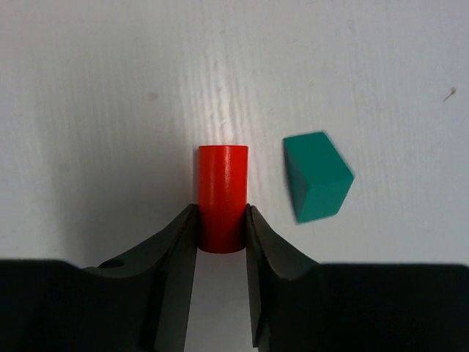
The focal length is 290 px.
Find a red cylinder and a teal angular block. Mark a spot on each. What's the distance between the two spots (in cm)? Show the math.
Red cylinder: at (222, 163), depth ≈ 13.0 cm
Teal angular block: at (319, 176), depth ≈ 14.1 cm
Offset in the image plane ≈ 4.8 cm
Depth offset = 14.1 − 13.0 = 1.1 cm
Total distance = √(offset in the image plane² + depth offset²) = √(4.8² + 1.1²) = 4.9 cm
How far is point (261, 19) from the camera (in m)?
0.150
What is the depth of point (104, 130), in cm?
14.1
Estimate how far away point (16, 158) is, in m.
0.134
